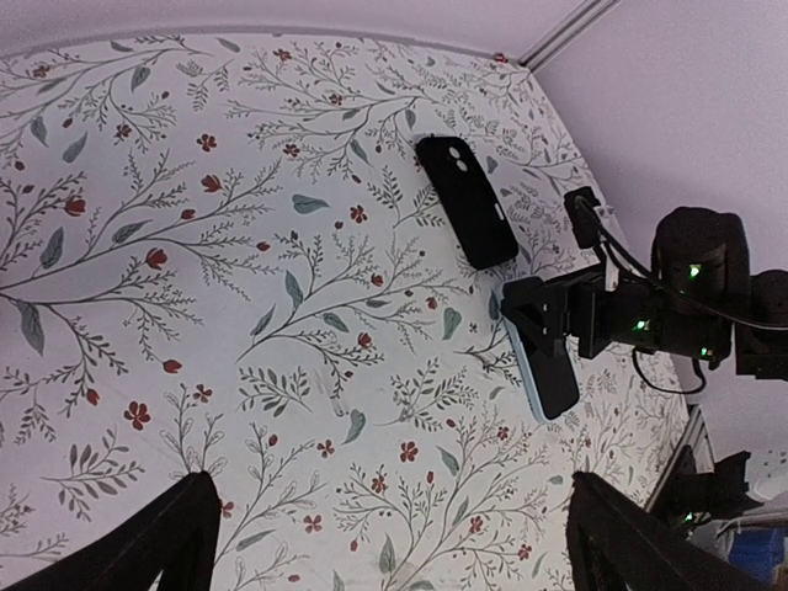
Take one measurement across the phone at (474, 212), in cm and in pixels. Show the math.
Real size ≈ 15.3 cm
Opposite edges: (437, 137), (499, 263)
Apparent size = √((499 − 437)² + (263 − 137)²) = 140 px
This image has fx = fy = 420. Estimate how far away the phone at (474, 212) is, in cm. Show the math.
Depth = focal length × real size ÷ apparent size = 420 × 15.3 ÷ 140 = 45.9 cm
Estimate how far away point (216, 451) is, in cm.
23.8
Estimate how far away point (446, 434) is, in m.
0.331
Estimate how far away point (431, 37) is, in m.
0.539
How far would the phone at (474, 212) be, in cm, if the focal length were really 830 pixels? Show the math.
Depth = focal length × real size ÷ apparent size = 830 × 15.3 ÷ 140 = 90.7 cm
